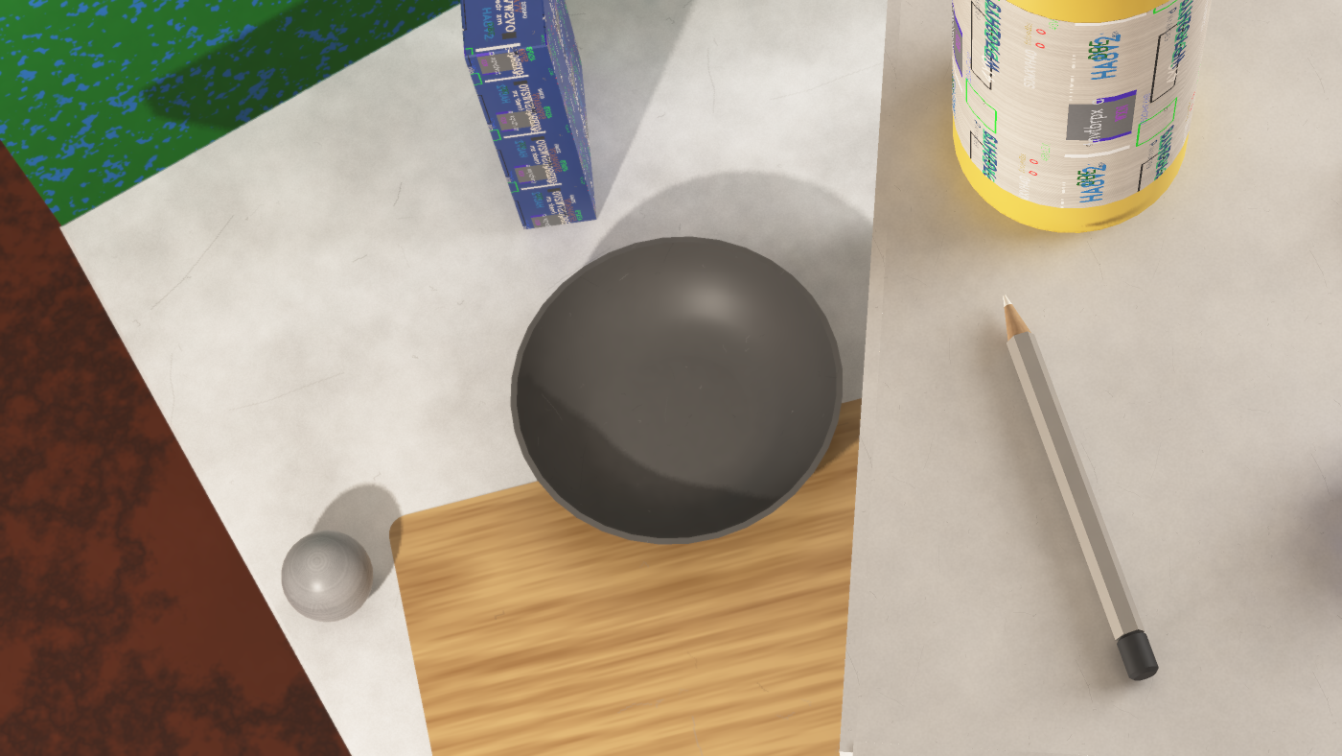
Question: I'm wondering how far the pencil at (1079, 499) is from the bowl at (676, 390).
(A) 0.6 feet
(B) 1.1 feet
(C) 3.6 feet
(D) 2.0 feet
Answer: (D) 2.0 feet

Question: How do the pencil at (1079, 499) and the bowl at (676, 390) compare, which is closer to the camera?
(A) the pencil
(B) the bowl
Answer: (A) the pencil

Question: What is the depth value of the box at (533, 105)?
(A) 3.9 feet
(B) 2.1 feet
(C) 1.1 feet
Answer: (A) 3.9 feet

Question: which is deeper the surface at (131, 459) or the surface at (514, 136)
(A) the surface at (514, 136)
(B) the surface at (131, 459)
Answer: (B) the surface at (131, 459)

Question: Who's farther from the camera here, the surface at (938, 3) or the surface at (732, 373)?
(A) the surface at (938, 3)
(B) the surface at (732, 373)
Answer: (B) the surface at (732, 373)

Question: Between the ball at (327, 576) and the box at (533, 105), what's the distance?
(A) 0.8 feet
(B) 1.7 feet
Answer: (A) 0.8 feet

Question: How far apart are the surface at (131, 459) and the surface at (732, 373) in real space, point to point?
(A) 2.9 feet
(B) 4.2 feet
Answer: (A) 2.9 feet

